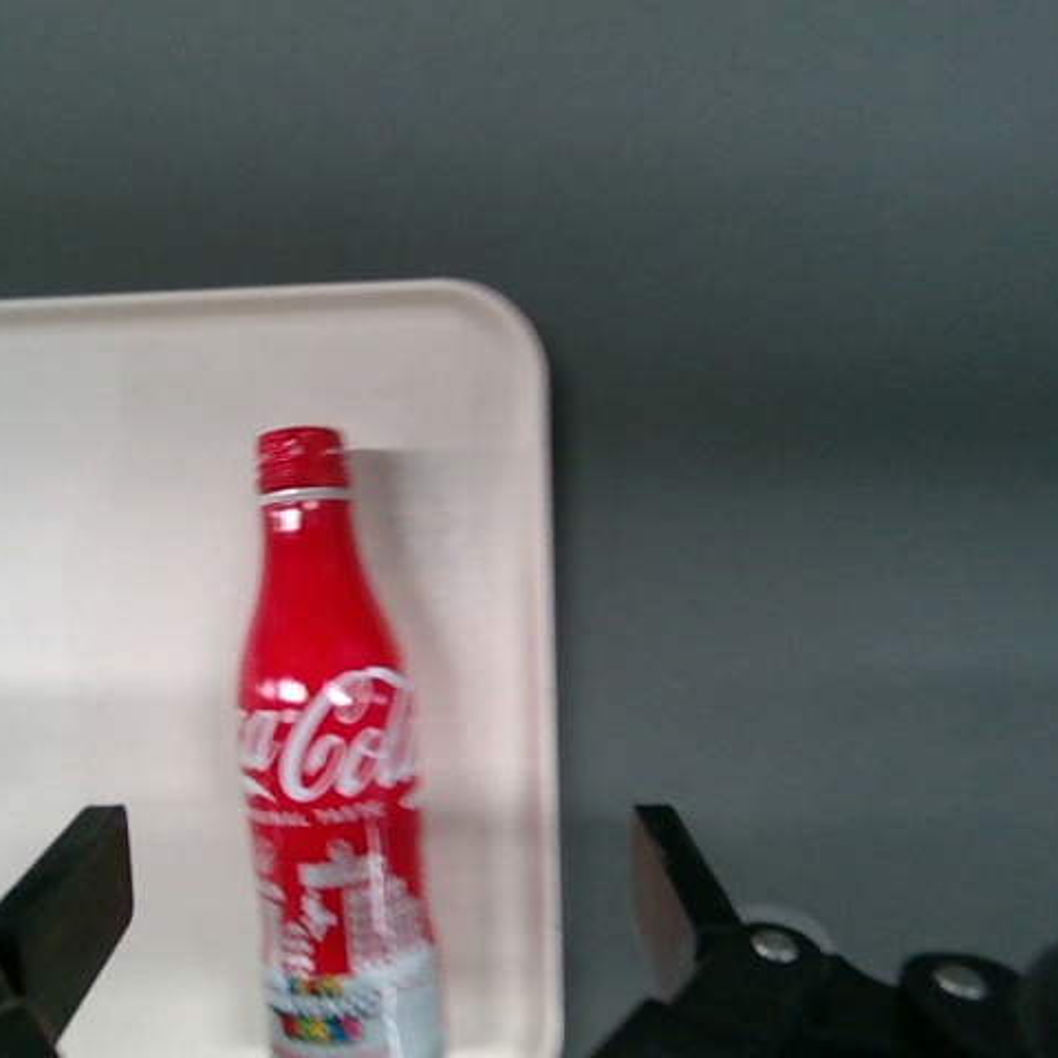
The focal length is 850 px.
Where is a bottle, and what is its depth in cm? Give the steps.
Pixel: (322, 688)
Edge pixels: (242, 754), (413, 737)
Span in the image = sqrt((413 - 242)^2 + (754 - 737)^2) = 172 px
Physical span ≈ 4.9 cm
Distance = focal length * physical span / span in the image = 850 * 4.9 / 172 = 24.2 cm
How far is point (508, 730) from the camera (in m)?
0.28
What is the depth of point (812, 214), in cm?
28.9
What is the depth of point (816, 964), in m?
0.09
